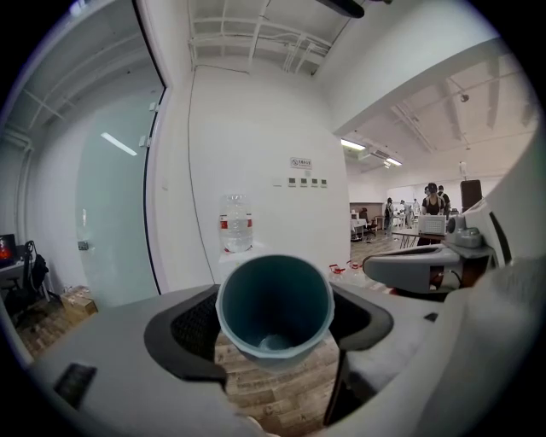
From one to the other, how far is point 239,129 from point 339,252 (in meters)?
1.797

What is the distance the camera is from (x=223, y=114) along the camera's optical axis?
1.062 m

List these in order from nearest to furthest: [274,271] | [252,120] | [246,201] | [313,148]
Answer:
[274,271] < [246,201] < [252,120] < [313,148]

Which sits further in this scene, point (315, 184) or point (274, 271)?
point (315, 184)

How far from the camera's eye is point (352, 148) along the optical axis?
3.635m

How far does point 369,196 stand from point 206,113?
5566 millimetres

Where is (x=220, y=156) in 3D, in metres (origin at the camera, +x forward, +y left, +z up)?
(1.079, 0.490, 0.583)

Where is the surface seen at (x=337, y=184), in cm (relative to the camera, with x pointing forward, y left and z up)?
(147.2, -79.6, 42.7)

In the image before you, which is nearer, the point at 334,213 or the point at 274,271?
the point at 274,271

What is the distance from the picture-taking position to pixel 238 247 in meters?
0.940

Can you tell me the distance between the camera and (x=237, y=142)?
3.676 ft

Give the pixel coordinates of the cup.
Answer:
(275, 303)

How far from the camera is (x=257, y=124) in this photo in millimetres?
1170

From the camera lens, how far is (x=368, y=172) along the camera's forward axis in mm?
4336

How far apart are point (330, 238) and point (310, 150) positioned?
3.473 ft

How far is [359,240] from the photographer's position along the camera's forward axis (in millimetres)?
4163

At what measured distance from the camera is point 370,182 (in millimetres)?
4350

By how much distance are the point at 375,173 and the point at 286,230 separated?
565.9 centimetres
